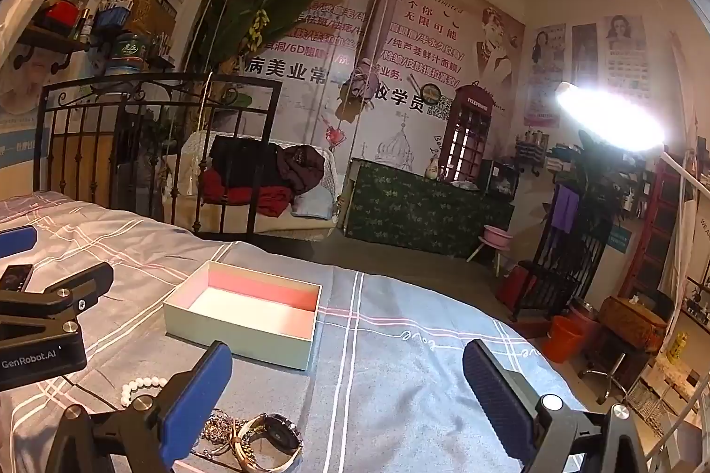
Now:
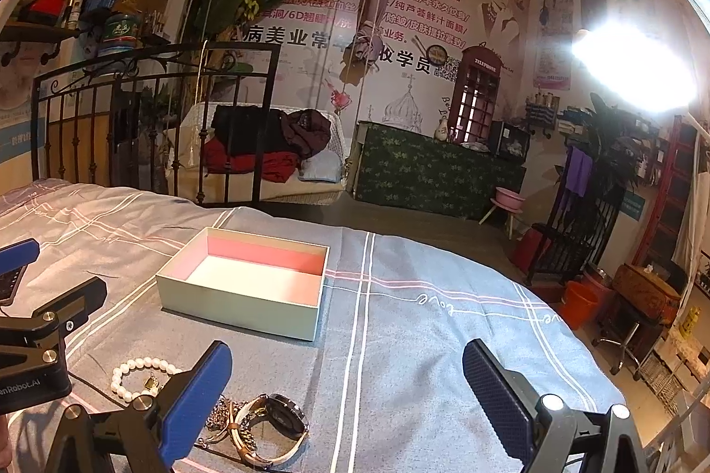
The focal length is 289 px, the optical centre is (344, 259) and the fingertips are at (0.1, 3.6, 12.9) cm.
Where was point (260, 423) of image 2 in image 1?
[259, 439]
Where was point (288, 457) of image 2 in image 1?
[284, 469]
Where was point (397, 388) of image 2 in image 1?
[381, 413]
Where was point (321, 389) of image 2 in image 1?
[312, 412]
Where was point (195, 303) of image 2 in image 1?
[197, 331]
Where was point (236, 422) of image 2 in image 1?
[239, 437]
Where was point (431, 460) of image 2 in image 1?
out of view
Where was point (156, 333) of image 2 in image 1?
[162, 355]
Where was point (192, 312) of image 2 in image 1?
[195, 339]
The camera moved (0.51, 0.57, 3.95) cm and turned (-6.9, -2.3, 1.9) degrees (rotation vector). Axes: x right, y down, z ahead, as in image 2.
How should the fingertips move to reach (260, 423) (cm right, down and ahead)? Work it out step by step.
Same point in image 1: (259, 439)
Lens distortion: too large to triangulate
Depth by eye ≈ 20.9 cm
Right of the camera ≈ -7.2 cm
Down from the camera ≈ 14.0 cm
Offset = (right, down, depth) - fingertips = (-7.2, 14.0, 20.9) - (0.1, 3.6, 12.9) = (-7.3, 10.4, 8.0) cm
Would the fingertips close on that exact spot? no
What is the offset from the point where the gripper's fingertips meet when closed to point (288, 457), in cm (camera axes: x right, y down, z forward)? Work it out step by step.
Same point in image 1: (284, 469)
Lens distortion: too large to triangulate
Depth by eye ≈ 17.4 cm
Right of the camera ≈ -4.2 cm
Down from the camera ≈ 14.8 cm
Offset = (right, down, depth) - fingertips = (-4.2, 14.8, 17.4) - (0.1, 3.6, 12.9) = (-4.3, 11.2, 4.5) cm
Would the fingertips close on that exact spot? no
